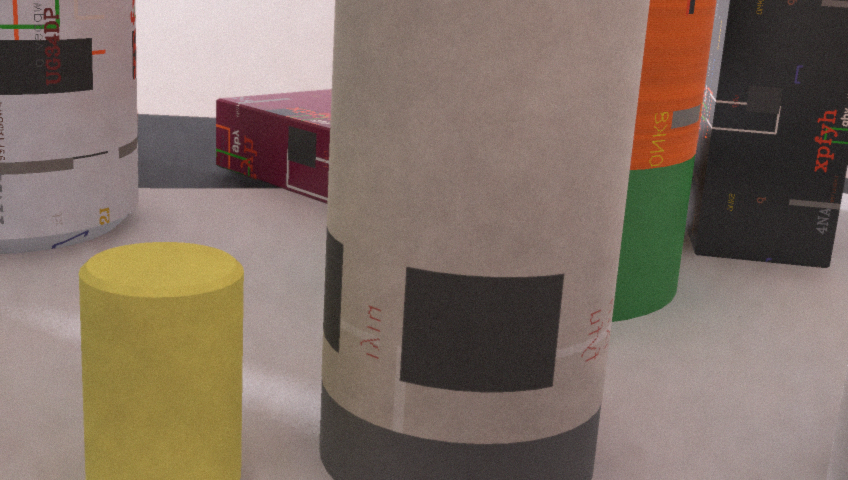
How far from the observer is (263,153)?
1.277 feet

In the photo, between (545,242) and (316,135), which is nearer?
(545,242)

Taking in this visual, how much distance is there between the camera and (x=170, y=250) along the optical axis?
180mm

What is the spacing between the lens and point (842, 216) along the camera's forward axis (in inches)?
15.64

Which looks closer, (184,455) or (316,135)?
(184,455)

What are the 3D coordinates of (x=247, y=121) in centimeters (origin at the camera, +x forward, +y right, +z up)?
(39.3, -6.5, 4.4)

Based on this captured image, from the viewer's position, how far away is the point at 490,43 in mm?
154

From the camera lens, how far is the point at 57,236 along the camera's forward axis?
0.298 m

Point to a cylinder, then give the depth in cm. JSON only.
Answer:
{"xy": [162, 362], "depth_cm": 16.4}

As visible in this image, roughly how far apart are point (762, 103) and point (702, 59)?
5.7 cm

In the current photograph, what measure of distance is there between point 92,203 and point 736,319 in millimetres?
181

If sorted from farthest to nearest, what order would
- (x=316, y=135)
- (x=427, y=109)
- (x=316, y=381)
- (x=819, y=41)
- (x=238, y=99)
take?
(x=238, y=99)
(x=316, y=135)
(x=819, y=41)
(x=316, y=381)
(x=427, y=109)

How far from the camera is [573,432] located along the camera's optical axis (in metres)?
0.181

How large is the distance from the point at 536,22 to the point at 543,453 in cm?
7.1

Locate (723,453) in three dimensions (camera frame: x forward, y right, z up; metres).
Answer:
(0.208, 0.058, -0.042)

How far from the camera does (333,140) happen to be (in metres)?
0.177

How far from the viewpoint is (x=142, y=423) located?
167mm

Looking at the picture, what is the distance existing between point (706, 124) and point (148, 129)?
0.843ft
